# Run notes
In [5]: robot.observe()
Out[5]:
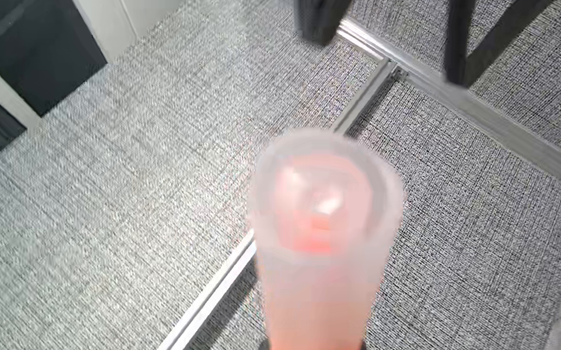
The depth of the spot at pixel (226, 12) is 89.5 cm.
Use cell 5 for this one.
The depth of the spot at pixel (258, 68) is 84.0 cm.
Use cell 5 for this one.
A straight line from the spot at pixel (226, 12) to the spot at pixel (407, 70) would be 44.3 cm long.
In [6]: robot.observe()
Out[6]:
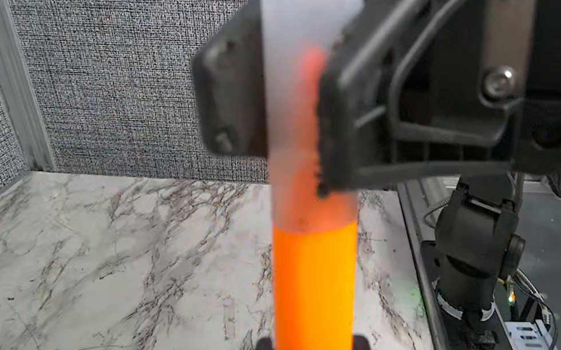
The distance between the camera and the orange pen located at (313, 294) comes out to 7.1 cm.
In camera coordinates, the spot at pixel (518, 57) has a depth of 8.9 cm.
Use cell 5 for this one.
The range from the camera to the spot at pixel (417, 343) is 64.9 cm.
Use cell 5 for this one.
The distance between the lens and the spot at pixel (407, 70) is 82.8 cm.
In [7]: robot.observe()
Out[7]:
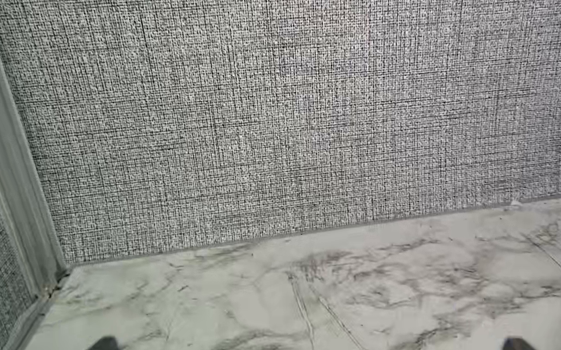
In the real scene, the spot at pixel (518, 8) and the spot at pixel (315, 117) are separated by 38.0 cm, point to point.
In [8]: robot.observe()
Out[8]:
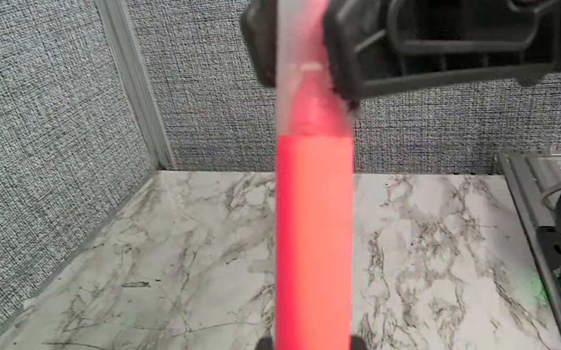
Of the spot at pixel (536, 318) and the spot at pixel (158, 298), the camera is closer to the spot at pixel (536, 318).
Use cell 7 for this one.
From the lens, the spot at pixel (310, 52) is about 60.2 cm away.
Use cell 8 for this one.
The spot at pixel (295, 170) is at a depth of 7.4 cm.
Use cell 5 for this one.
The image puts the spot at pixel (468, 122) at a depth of 80.6 cm.
